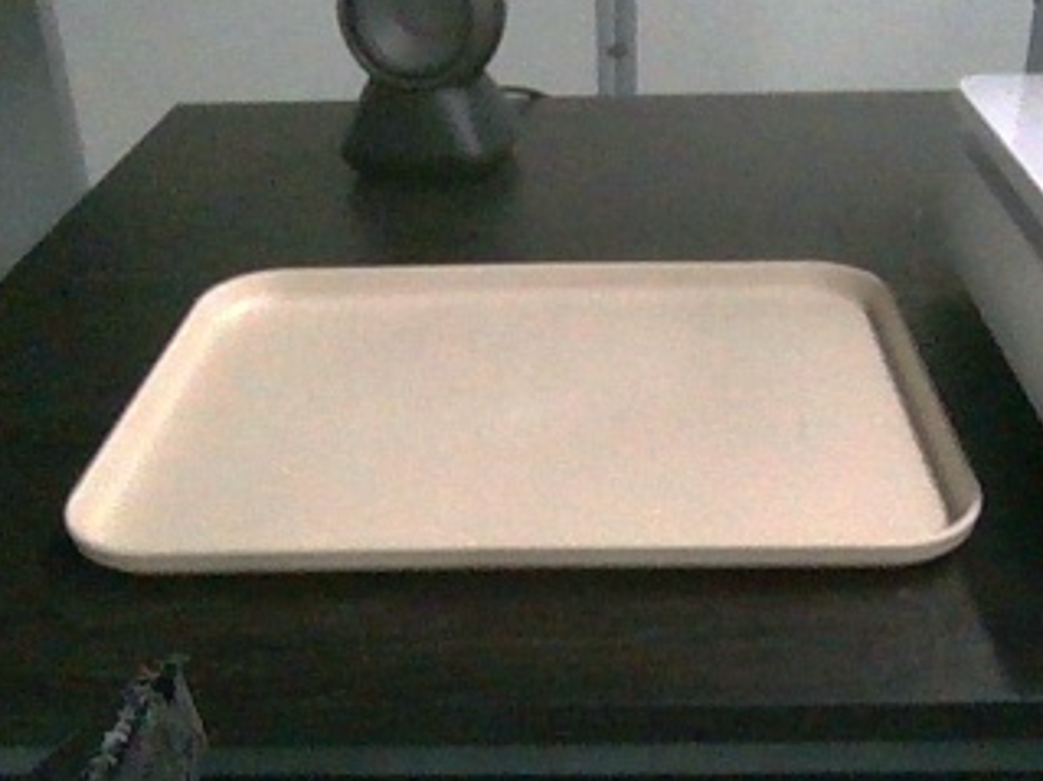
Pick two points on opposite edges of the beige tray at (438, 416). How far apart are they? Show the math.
Actual size ≈ 30.4 cm
Edge pixels: (121, 420), (942, 412)
Size in the image = √((942 − 121)² + (420 − 412)²) = 821 px
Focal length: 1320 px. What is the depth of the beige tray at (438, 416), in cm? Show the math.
Depth = focal length × actual size ÷ size in the image = 1320 × 30.4 ÷ 821 = 48.9 cm
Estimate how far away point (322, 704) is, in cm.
37.1
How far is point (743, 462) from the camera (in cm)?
46.9
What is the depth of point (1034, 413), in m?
0.49
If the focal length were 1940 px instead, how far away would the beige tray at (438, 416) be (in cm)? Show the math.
Depth = focal length × actual size ÷ size in the image = 1940 × 30.4 ÷ 821 = 71.8 cm
